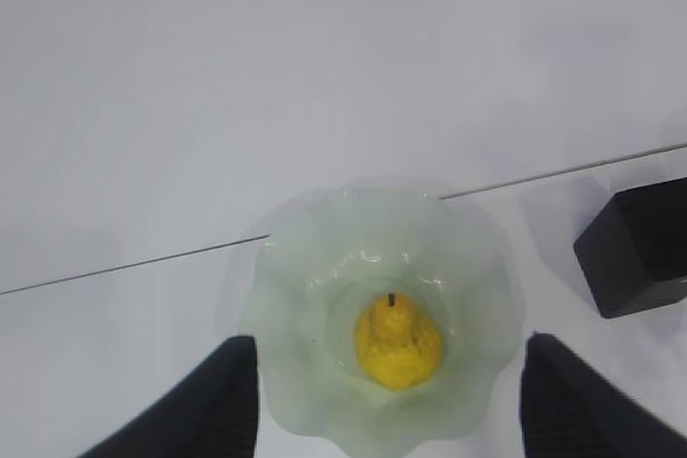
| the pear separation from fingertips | 32.2 cm |
